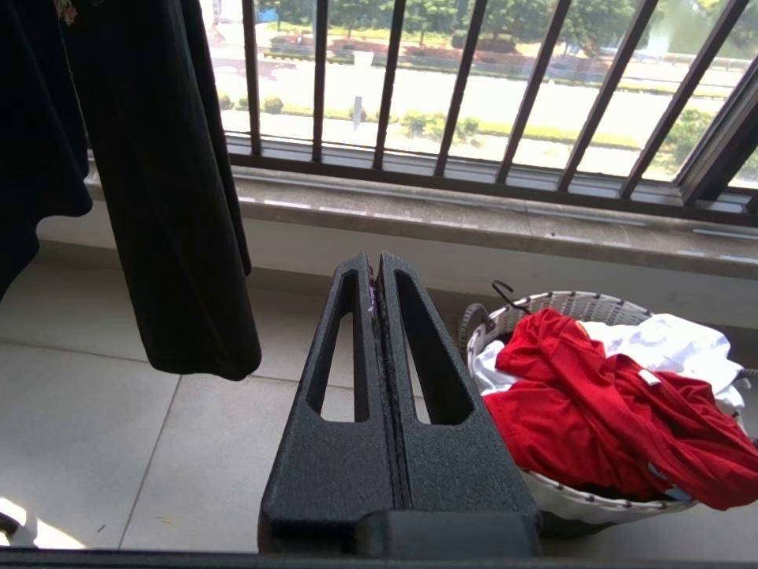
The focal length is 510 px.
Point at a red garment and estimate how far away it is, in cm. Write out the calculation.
Position in the image: (591, 425)
Opposite edges: (616, 488), (670, 373)
Span in pixels = sqrt((670 - 616)^2 + (488 - 373)^2) = 127 px
Physical span: about 17.4 cm
Depth = focal length * physical span / span in pixels = 510 * 17.4 / 127 = 69.9 cm
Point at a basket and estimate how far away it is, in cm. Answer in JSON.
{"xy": [577, 512], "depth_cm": 69.4}
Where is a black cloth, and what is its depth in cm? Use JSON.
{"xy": [139, 58], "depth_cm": 28.2}
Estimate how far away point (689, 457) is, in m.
0.613
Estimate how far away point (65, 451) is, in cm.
100.5
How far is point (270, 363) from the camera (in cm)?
115.6
